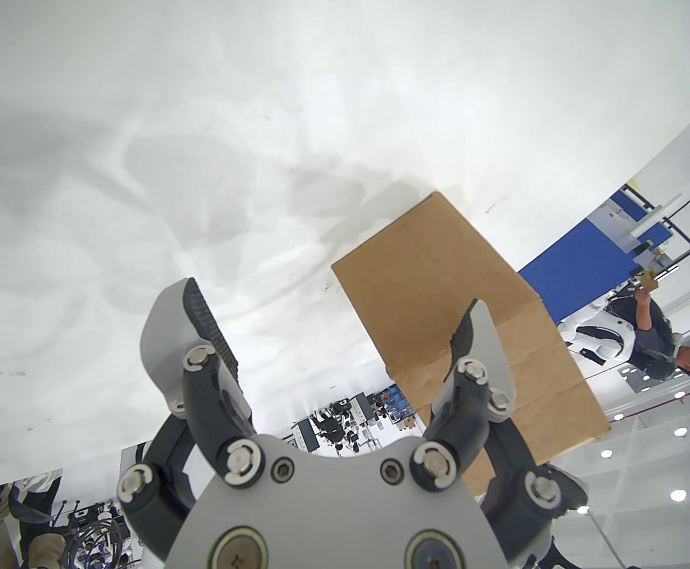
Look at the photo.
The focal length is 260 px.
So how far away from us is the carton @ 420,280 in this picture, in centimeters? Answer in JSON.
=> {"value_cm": 14.6}
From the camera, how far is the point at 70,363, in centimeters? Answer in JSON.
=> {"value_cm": 13.0}
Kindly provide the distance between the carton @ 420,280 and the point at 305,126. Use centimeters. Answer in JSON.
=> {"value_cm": 9.7}
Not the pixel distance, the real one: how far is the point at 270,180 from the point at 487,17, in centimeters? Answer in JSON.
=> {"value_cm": 9.7}
